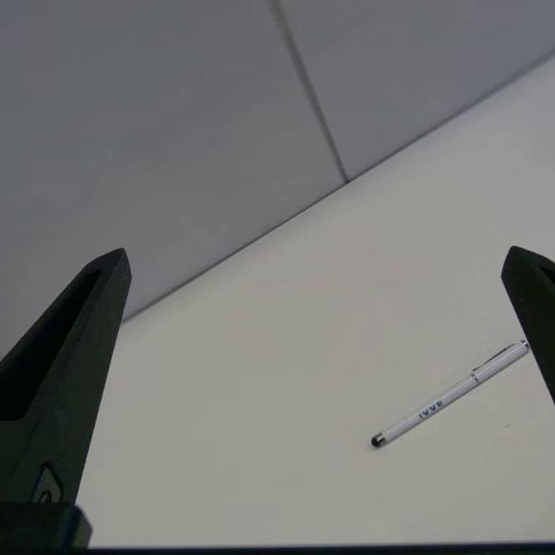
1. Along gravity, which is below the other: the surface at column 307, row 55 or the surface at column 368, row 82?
The surface at column 368, row 82.
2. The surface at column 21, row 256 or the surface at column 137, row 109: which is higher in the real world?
The surface at column 137, row 109.
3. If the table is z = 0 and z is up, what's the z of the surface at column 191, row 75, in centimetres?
Approximately 19.8 cm.
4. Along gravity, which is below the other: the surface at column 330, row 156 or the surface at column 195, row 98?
The surface at column 330, row 156.
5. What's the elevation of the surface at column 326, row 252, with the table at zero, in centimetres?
Approximately 0.0 cm.
